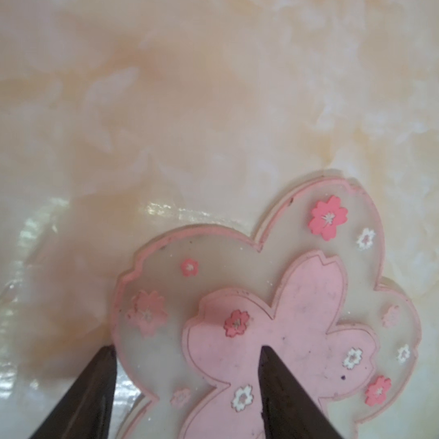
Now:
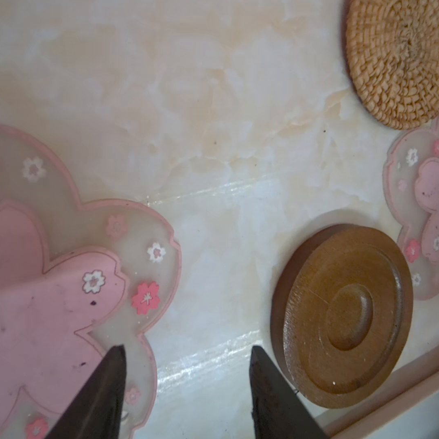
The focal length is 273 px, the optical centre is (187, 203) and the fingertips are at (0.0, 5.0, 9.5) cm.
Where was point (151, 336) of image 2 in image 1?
[361, 428]
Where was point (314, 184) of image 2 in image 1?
out of view
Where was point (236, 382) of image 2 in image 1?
out of view
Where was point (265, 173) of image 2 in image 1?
out of view
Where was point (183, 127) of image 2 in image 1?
out of view
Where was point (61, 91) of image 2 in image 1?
[404, 177]
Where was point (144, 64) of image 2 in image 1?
out of view
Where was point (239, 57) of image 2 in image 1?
out of view
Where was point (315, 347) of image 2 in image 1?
out of view
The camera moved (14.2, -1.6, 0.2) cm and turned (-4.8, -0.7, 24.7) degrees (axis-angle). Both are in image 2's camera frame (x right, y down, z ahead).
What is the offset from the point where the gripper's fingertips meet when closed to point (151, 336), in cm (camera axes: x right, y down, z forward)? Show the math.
Same point in image 1: (361, 428)
Lens distortion: small
With the camera's turn undone = (361, 428) rotated by (4.8, 0.7, -24.7) degrees = (427, 307)
Disparity in x = 427 − 151 = 276 px
Pixels from centre = 427 − 187 = 240 px
Depth = (focal length × move right − pixels from centre × move ahead) / disparity = (273 × 14.2 − 240 × 0.2) / 276 = (3876.6 − 48) / 276 = 3828.6 / 276 = 13.9 cm
Right of the camera ≈ -1.9 cm
Down from the camera ≈ 6.4 cm
Offset = (right, down, depth) − fingertips = (-1.9, 6.4, 13.9) − (0.0, 5.0, 9.5) = (-1.9, 1.4, 4.4) cm
Between the fingers? no
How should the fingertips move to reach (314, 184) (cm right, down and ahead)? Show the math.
Same point in image 1: out of view, so can't triangulate
Estimated depth ≈ 16.7 cm
Right of the camera = (x − centre x) × depth / focal length = (314 − 187) × 16.7 / 273 = 7.8 cm
Down from the camera = (y − centre y) × depth / focal length = (184 − 203) × 16.7 / 273 = -1.2 cm
Offset = (right, down, depth) − fingertips = (7.8, -1.2, 16.7) − (0.0, 5.0, 9.5) = (7.8, -6.2, 7.2) cm
Between the fingers? no
